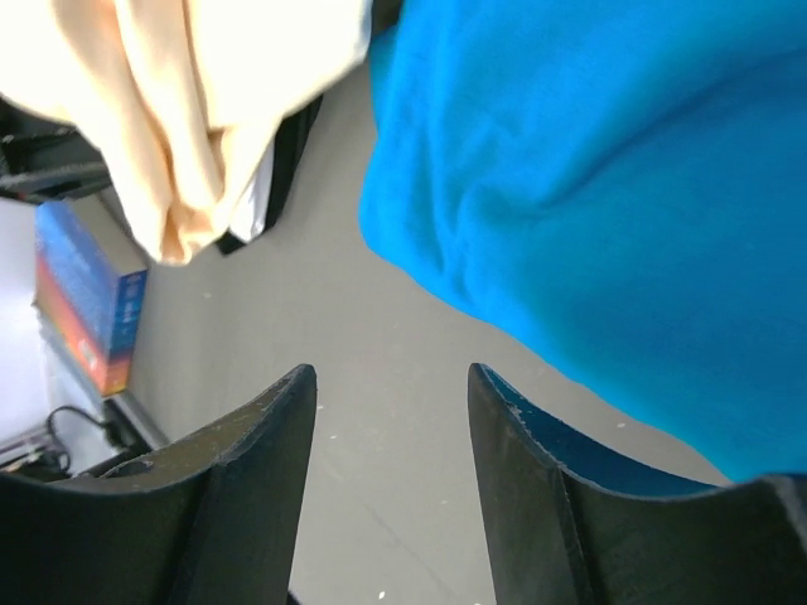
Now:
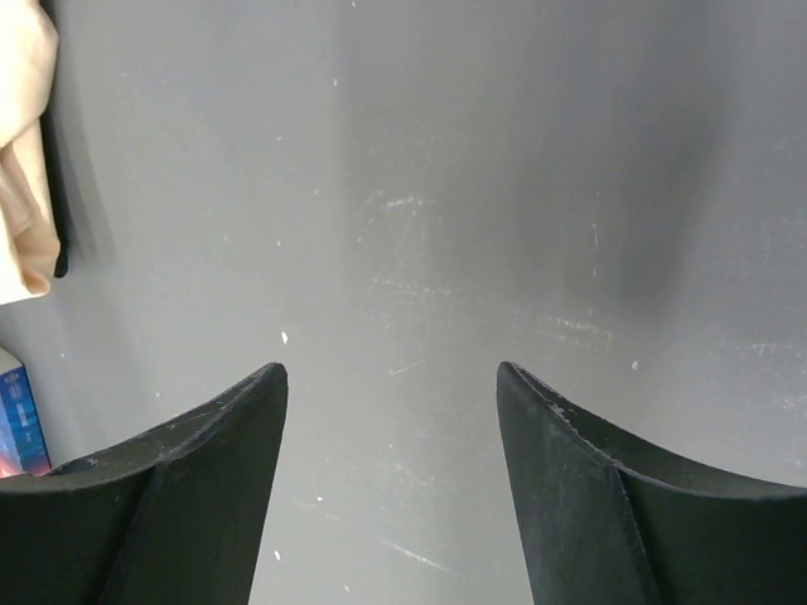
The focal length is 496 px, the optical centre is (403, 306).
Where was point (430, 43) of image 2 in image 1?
out of view
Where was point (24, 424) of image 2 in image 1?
[126, 320]
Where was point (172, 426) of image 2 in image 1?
on the gripper
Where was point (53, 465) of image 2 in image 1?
[135, 359]
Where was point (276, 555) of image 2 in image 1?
[381, 594]
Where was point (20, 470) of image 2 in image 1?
[106, 358]
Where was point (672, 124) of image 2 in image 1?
out of view
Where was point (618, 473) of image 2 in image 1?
on the gripper
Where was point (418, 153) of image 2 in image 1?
out of view
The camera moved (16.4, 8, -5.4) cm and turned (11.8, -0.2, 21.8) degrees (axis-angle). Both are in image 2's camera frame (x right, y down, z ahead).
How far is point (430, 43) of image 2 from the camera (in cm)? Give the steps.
Match in image 1: out of view, so can't triangulate
Depth ≈ 16.7 cm
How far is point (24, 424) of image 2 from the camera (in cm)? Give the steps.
Match in image 1: (126, 320)
Lens distortion: small
With the camera's turn undone = (126, 320) rotated by (-11.8, 0.2, -21.8) degrees = (161, 530)
Parallax in x = 161 − 24 = 137 px
Pixels from centre = 161 − 403 = -242 px
Depth = (focal length × move right − pixels from centre × move ahead) ÷ parallax = (496 × 16.4 − (-242) × (-5.4)) ÷ 137 = (8134.4 − 1306.8) ÷ 137 = 6827.6 ÷ 137 = 49.8 cm
